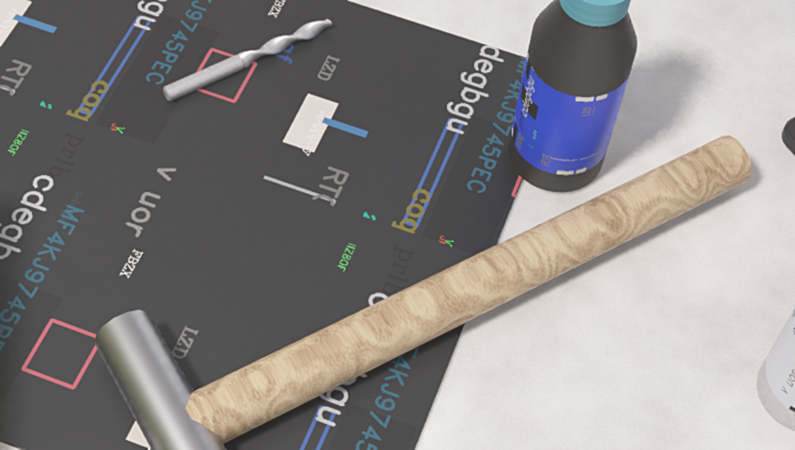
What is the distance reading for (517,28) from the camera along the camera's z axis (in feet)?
2.45

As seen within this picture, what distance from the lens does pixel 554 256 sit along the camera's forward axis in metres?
0.64

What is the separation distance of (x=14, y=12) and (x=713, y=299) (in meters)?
0.38

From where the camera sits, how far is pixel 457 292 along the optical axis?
24.60 inches

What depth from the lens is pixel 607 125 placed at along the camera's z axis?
0.65 meters

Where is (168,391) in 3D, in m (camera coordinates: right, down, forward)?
(-0.095, 0.069, 0.589)

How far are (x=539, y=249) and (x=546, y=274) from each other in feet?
0.04

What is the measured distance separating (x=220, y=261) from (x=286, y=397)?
0.09 m

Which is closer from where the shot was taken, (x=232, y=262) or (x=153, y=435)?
(x=153, y=435)

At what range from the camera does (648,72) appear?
735 mm

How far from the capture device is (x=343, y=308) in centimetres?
64.6

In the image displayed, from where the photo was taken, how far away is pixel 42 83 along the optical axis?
2.316ft

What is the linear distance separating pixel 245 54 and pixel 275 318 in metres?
0.15

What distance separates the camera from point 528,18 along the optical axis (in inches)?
29.55

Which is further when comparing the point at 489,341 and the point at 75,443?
the point at 489,341

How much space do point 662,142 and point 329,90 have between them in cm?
16.8

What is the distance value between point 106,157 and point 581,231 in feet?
0.75

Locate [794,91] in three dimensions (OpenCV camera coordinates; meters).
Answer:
(0.204, -0.069, 0.733)

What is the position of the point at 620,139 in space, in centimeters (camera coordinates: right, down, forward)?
(11.1, -4.3, 71.0)

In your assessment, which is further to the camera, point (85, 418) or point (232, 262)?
point (232, 262)

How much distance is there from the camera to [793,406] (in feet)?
2.01
